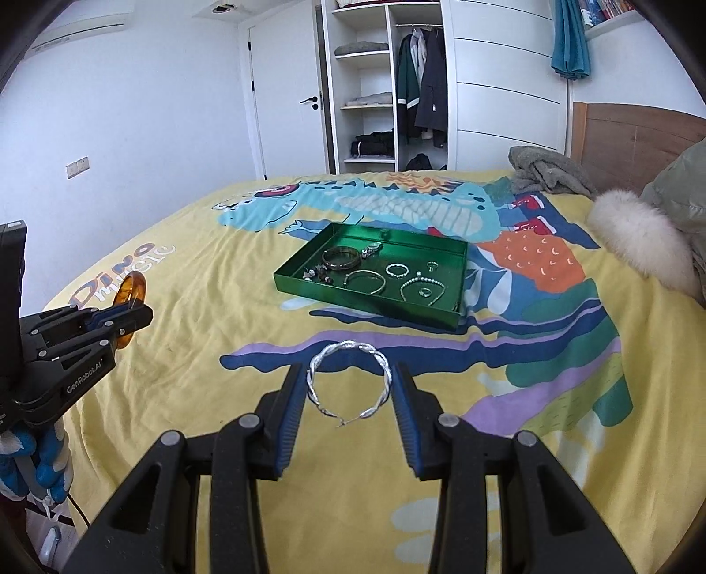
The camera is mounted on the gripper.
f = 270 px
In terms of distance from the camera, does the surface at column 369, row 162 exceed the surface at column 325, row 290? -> yes
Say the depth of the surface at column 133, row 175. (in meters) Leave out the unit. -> 1.284
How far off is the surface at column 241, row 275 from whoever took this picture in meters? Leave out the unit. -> 0.501
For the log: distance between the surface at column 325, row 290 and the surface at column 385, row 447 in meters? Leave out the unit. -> 0.245
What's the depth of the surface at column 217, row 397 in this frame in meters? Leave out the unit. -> 0.293
